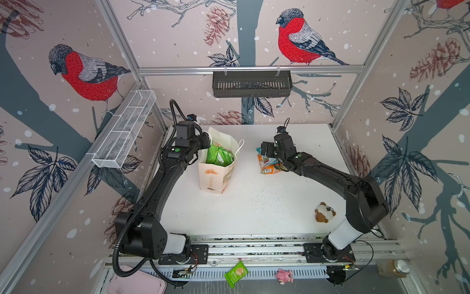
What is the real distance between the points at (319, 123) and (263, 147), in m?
0.64
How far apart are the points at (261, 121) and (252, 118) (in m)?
0.07
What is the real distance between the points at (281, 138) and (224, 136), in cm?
27.6
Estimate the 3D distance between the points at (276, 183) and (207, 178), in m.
0.38
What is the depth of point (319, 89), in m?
1.07
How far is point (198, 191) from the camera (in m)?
0.93
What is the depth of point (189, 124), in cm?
60.8
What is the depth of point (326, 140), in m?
1.16
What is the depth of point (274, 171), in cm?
96.8
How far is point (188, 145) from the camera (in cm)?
60.7
